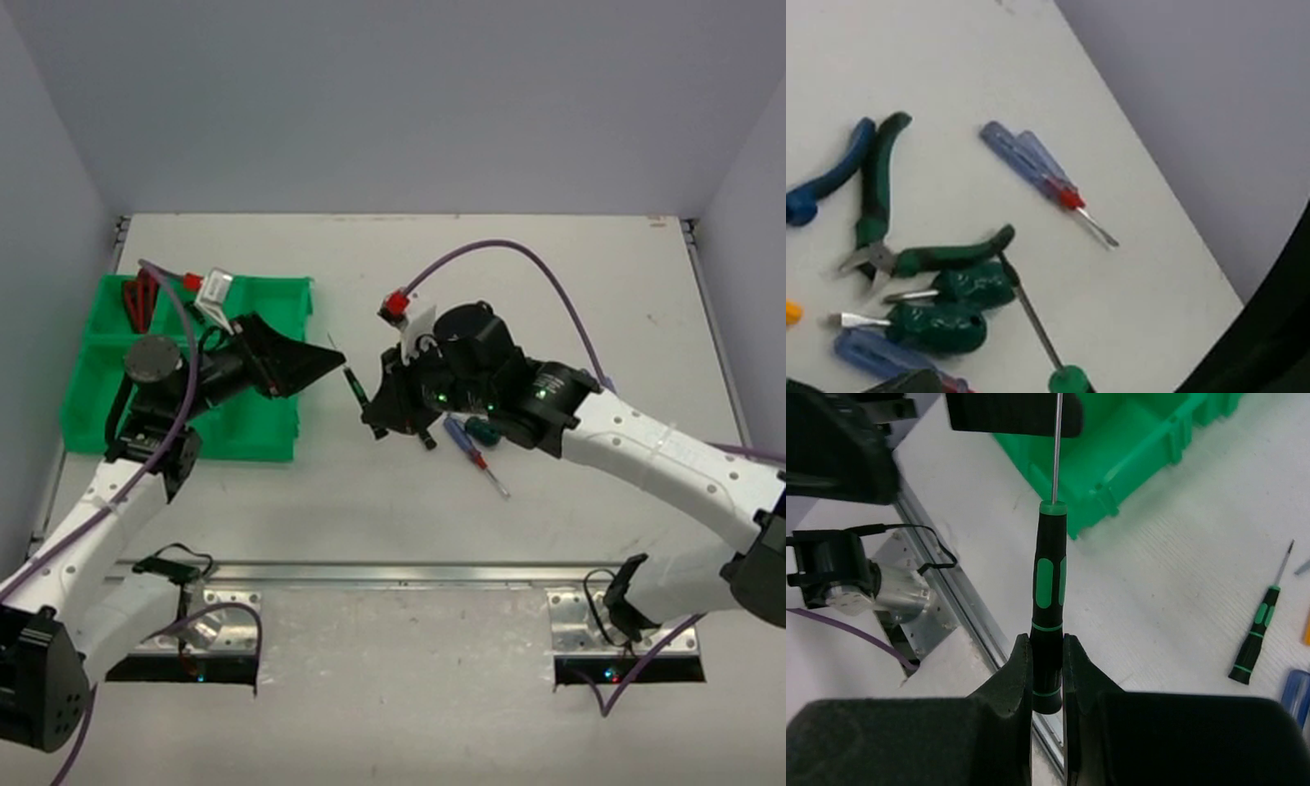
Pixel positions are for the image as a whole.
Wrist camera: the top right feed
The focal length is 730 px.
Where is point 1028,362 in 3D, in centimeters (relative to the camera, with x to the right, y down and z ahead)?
(-1.4, 12.0, 52.6)

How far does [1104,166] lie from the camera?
74.1cm

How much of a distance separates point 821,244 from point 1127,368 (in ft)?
0.877

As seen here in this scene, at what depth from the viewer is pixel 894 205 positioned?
52.0 centimetres

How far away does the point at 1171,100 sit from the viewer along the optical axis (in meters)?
0.847

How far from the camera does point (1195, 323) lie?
0.716m

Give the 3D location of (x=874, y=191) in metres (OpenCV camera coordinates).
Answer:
(-0.108, -0.001, 0.494)

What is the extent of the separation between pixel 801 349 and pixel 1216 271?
0.508 m

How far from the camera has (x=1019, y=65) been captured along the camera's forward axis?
724 millimetres

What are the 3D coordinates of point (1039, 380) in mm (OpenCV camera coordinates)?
(-6, 133, 523)

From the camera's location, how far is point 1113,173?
750 millimetres

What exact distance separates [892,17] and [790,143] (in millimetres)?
177

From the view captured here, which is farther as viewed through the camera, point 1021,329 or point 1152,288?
point 1152,288

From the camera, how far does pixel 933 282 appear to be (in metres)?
0.495

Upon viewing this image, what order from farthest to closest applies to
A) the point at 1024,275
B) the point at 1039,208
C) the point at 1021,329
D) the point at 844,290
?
the point at 1039,208, the point at 1024,275, the point at 1021,329, the point at 844,290

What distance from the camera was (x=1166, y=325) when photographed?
26.67 inches

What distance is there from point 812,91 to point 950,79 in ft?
0.454

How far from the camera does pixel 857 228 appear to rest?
1.582 ft

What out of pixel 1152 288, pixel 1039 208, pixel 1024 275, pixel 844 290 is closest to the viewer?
pixel 844 290

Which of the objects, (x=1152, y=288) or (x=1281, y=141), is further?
(x=1281, y=141)

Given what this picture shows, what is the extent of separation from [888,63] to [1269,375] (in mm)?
449

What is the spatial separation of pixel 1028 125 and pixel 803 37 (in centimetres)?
20.5

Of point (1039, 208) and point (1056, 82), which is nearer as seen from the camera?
point (1039, 208)
